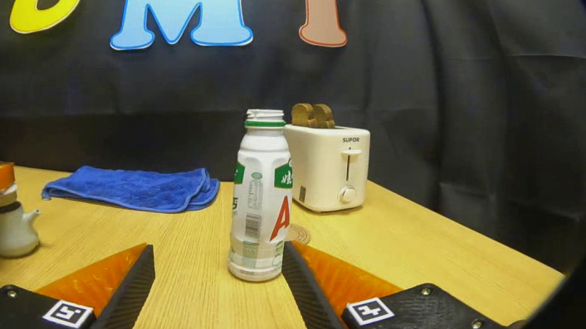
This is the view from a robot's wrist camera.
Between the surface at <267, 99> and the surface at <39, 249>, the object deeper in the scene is the surface at <267, 99>.
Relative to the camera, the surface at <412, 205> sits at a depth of 0.525 m.
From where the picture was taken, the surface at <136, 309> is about 0.094 m away.
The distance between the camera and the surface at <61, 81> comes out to 0.435 m.
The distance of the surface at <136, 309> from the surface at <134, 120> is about 0.556 m.
